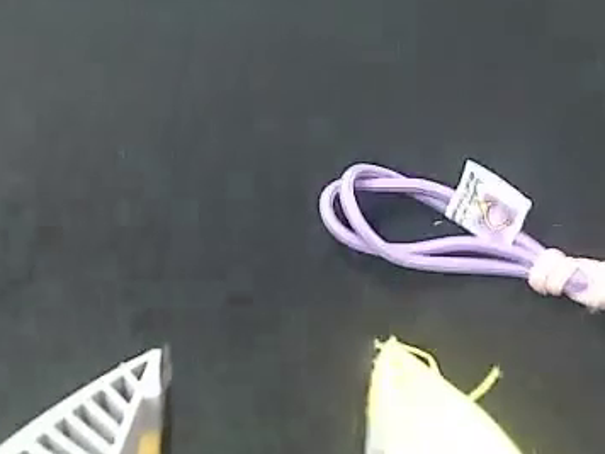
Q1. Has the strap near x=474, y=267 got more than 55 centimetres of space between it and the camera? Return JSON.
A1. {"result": false}

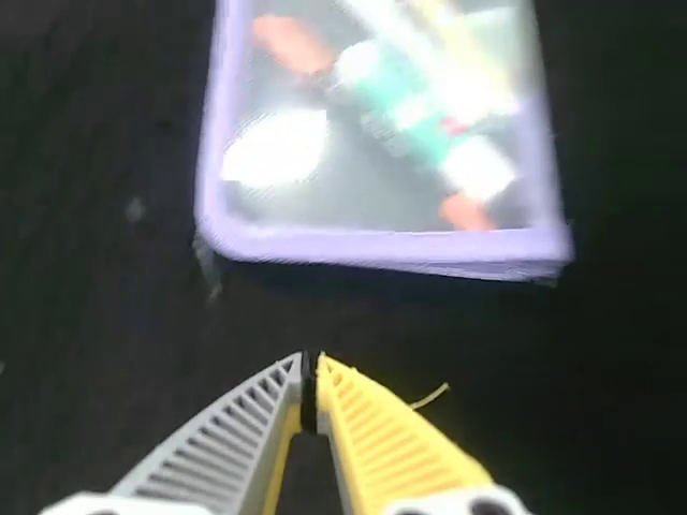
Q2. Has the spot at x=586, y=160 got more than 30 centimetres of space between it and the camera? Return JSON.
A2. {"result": false}

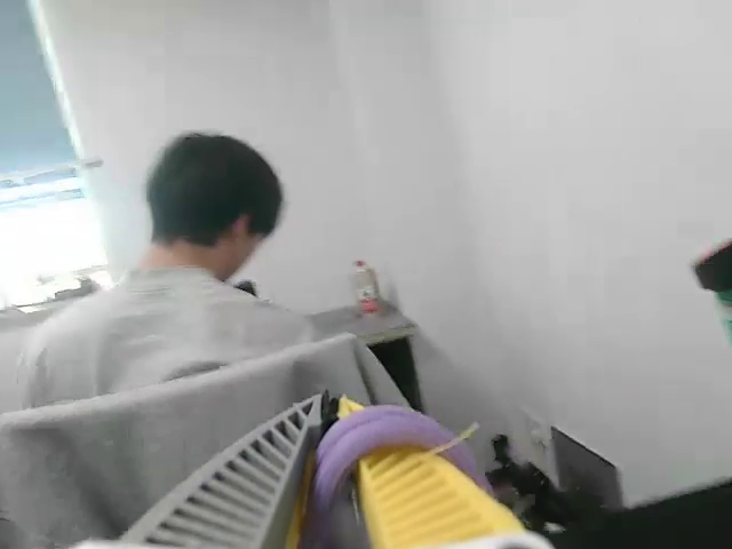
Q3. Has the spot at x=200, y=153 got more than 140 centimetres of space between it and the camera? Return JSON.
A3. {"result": false}

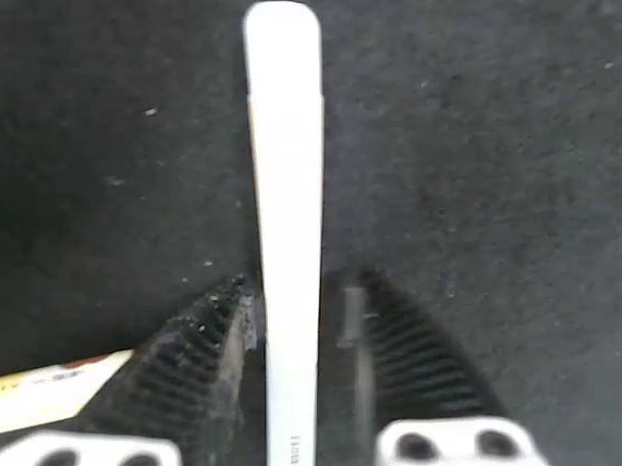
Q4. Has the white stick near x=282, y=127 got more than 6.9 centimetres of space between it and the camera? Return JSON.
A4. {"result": true}

